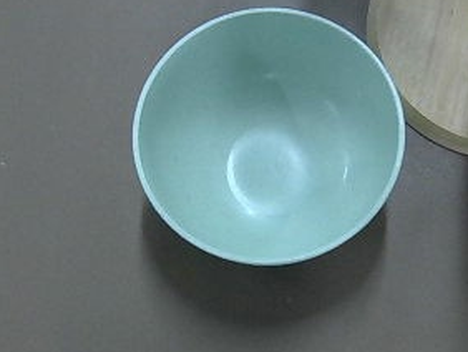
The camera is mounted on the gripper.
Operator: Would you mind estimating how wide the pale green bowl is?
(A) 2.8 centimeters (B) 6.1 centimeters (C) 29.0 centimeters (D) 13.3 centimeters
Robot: (D)
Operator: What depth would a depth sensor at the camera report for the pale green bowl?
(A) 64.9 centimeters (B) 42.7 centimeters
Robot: (B)
